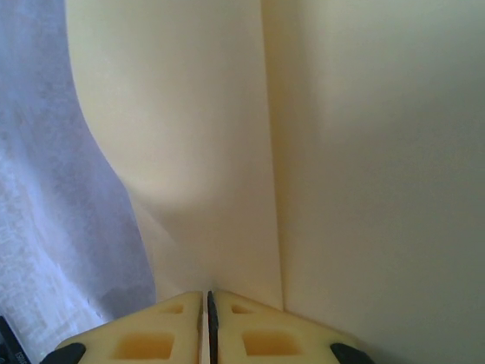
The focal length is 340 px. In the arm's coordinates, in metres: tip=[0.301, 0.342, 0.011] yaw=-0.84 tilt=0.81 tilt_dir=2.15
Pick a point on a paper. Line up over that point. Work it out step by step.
Paper: pixel (320, 141)
Where the gripper would land: (218, 301)
Offset right in the image ≈ 0.025 m
Offset up in the image ≈ 0.050 m
Image right, in the arm's axes = (cos(yaw), sin(yaw)) = (cos(-0.84), sin(-0.84)) = (0.667, -0.745)
Image up, in the arm's axes = (-sin(yaw), cos(yaw)) = (0.745, 0.667)
Move = offset right · image right + offset up · image up = 0.025 · (0.667, -0.745) + 0.050 · (0.745, 0.667) = (0.054, 0.015) m
Goal = tip + move = (0.301, 0.342) + (0.054, 0.015) = (0.355, 0.357) m
Length of the move = √(0.054² + 0.015²) = 0.056 m
Lined up already (within 0.02 m)? 0.056 ≥ 0.02, so no
